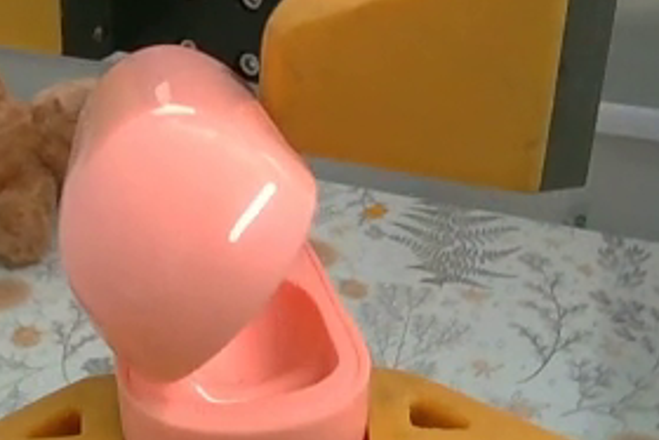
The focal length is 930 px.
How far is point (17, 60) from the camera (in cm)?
102.0
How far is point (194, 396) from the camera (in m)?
0.076
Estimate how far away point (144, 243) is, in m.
0.074
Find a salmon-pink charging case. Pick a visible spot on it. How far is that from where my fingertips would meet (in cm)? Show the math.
Where the fingertips would meet: pixel (248, 427), depth ≈ 9.3 cm
Salmon-pink charging case: pixel (243, 363), depth ≈ 8.3 cm
Forward = object depth - fingertip depth = 8.3 - 9.3 = -1.0 cm
Right of the fingertips ≈ -0.1 cm
Down from the fingertips ≈ -1.0 cm
Distance = √(forward² + right² + down²) = √((-1.0)² + (-0.1)² + (-1.0)²) = 1.4 cm
